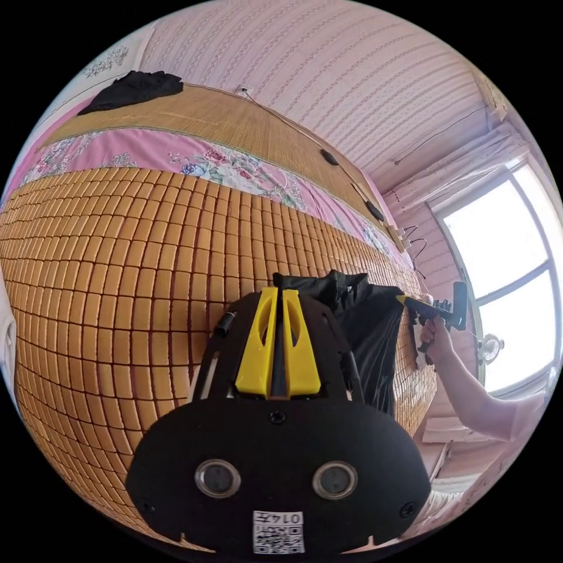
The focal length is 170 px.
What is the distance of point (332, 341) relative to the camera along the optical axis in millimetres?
80

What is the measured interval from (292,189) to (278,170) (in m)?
0.084

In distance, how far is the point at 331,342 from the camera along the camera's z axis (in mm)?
79

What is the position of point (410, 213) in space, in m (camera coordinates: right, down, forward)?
(1.431, -0.828, 1.413)

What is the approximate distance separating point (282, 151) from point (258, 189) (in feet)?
1.073

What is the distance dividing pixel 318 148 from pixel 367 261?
0.780m

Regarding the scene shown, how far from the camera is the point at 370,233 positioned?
0.653 metres

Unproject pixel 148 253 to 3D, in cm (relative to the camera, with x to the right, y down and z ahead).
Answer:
(-18.2, -4.6, 17.7)

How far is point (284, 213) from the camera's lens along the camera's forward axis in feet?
1.175

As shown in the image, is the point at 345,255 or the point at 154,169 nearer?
the point at 154,169

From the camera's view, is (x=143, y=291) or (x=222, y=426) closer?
(x=222, y=426)

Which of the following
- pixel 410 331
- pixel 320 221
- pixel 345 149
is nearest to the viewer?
pixel 320 221

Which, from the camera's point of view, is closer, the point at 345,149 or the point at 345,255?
the point at 345,255

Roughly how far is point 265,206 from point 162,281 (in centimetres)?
25.7

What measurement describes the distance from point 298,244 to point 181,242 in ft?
0.745

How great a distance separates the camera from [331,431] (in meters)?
0.040

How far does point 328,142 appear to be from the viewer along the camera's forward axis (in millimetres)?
1037

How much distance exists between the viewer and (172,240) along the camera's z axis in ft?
0.663

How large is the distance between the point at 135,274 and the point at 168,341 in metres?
0.097

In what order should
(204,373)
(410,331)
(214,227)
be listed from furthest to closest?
(410,331), (214,227), (204,373)

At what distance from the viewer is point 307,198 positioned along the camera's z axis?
44.4cm

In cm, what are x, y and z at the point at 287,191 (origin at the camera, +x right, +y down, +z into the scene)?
(1.2, -25.9, 40.2)

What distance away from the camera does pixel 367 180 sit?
3.879 feet
